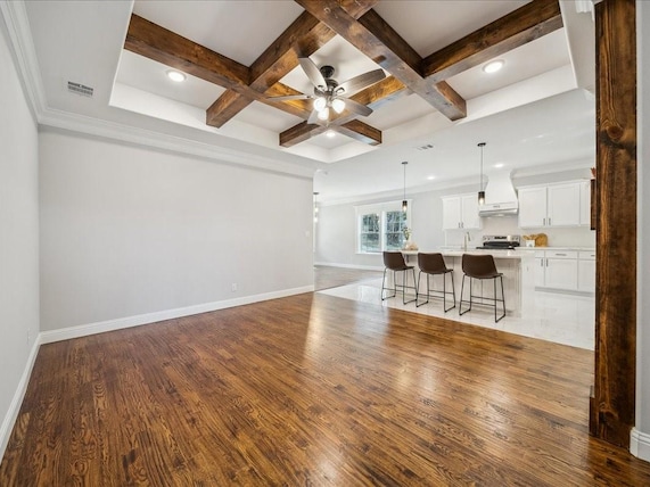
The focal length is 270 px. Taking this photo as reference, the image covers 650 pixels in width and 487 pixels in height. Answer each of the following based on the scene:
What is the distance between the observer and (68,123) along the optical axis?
3179 millimetres

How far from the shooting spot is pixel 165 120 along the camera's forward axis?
3394mm

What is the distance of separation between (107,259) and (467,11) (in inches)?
185

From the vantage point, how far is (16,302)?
1943mm

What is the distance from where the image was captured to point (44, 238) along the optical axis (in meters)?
3.08

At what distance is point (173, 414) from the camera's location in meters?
1.81

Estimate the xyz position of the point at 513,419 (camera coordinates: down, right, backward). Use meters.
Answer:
(1.15, 1.23, -1.82)

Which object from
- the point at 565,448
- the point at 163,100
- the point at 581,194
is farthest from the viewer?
the point at 581,194

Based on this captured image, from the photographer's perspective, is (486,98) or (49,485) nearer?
(49,485)

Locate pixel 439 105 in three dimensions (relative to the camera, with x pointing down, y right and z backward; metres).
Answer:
(-1.65, 1.37, -3.29)

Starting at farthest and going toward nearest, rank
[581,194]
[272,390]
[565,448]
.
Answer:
[581,194] > [272,390] > [565,448]

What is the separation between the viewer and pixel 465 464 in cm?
145

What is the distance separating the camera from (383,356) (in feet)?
8.98

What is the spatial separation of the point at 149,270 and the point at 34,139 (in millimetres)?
1928

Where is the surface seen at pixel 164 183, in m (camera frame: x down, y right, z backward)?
(-0.90, -2.43, -4.01)

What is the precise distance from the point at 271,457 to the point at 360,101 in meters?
3.55

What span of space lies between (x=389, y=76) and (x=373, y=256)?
23.6 feet

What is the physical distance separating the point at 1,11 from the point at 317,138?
150 inches

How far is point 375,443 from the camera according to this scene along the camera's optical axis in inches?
62.4

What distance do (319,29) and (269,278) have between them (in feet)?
13.7

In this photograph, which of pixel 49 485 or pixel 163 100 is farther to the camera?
pixel 163 100

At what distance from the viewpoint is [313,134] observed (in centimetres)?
411

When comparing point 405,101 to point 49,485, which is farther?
point 405,101
